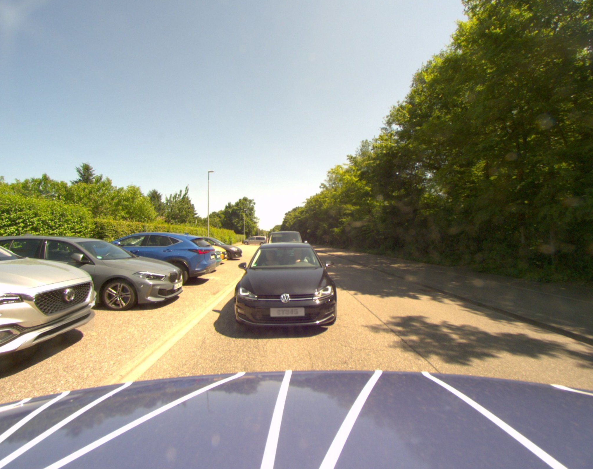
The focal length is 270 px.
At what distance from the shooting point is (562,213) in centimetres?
816

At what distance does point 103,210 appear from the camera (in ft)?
47.8

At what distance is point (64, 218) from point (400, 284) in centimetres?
1313

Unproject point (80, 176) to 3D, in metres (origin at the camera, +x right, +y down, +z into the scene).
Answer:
(-38.37, -10.20, 46.33)

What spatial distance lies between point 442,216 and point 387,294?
548 inches

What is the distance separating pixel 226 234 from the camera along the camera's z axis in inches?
1630

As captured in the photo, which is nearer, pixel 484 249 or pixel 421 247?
pixel 484 249

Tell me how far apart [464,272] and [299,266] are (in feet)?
36.0

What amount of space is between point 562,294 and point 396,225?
1377 cm

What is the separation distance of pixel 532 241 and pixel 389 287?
9.00 metres

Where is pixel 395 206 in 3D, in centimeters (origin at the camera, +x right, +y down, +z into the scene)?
(863, -242, 2365)

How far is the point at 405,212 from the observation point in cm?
2244

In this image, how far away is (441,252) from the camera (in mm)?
17604

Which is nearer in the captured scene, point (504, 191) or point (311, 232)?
point (504, 191)

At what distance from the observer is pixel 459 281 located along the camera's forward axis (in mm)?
10782

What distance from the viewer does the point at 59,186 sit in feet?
48.4

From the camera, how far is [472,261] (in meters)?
14.8

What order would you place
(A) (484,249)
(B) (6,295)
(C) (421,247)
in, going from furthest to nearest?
(C) (421,247) → (A) (484,249) → (B) (6,295)

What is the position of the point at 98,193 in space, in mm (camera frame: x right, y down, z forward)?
(-10859, -2226, 14269)

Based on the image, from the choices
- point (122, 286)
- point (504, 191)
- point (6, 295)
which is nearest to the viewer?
point (6, 295)

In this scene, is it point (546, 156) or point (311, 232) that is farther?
point (311, 232)

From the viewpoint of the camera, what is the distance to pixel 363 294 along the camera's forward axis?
811cm

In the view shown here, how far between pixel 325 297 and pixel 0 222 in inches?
378
